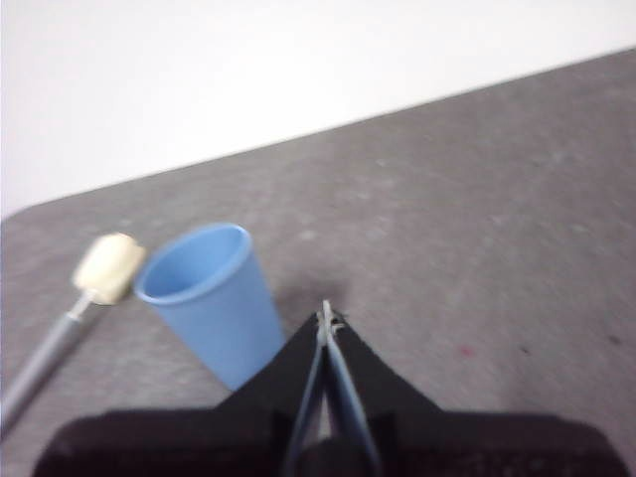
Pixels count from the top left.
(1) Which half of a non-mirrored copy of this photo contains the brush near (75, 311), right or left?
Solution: left
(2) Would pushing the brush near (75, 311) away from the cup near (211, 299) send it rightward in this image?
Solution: no
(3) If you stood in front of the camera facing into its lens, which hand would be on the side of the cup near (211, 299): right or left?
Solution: right
